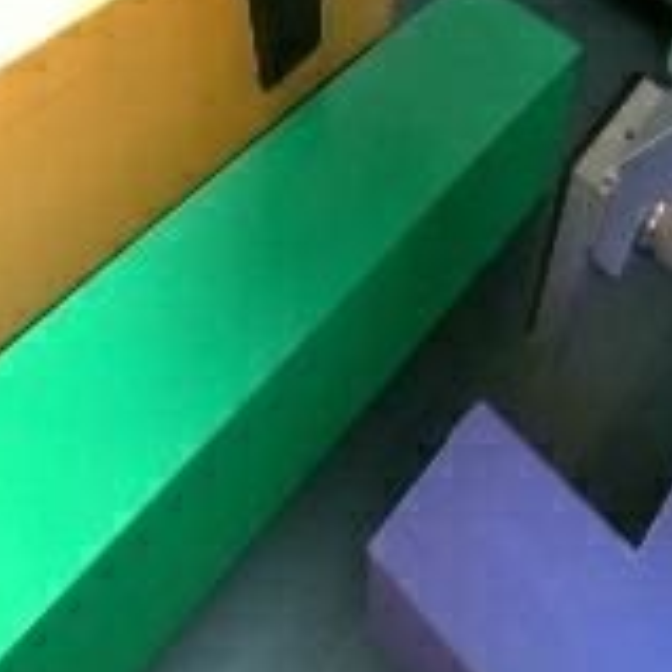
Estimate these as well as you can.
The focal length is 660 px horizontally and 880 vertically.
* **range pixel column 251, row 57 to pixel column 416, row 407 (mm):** 78
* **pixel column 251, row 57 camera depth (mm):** 167
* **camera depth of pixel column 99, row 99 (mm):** 150
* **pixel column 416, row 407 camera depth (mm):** 157
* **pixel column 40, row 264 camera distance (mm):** 159
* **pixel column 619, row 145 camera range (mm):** 113
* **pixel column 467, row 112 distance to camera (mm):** 149
